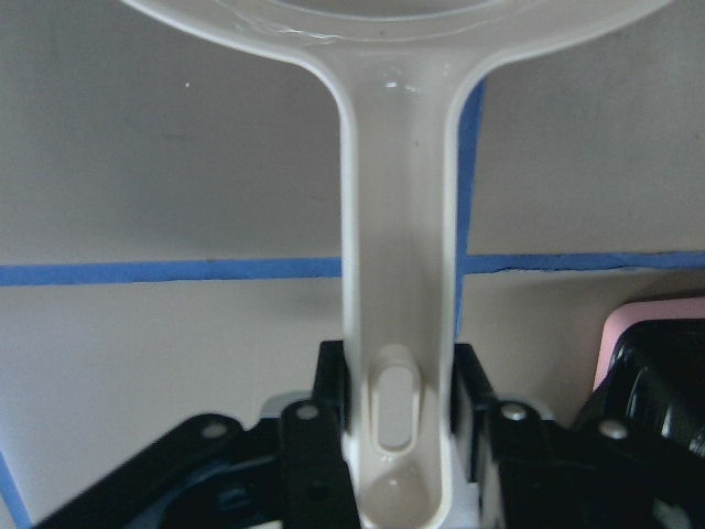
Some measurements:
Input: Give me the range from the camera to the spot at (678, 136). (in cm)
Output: ~20.4 centimeters
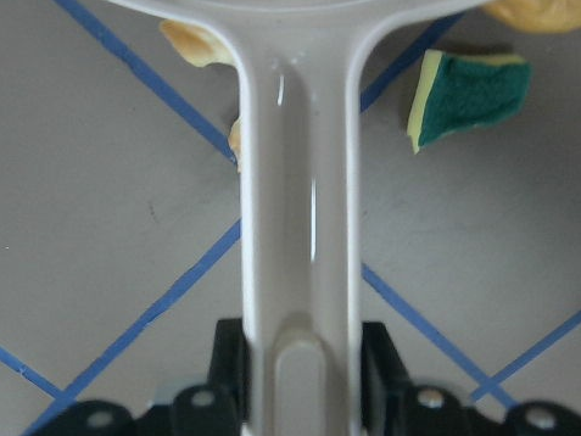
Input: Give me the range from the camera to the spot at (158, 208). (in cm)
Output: ~36.4 centimeters
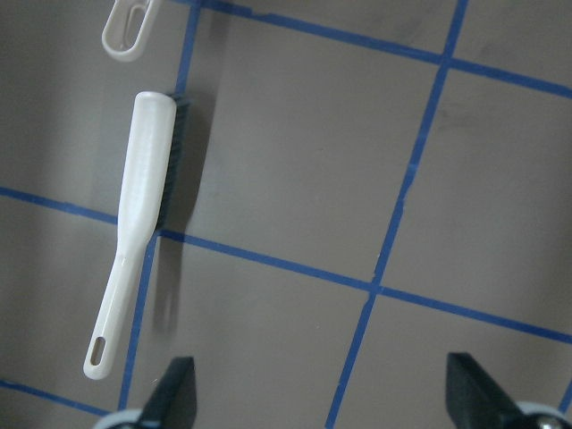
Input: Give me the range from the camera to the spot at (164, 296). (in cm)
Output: ~46.0 centimeters
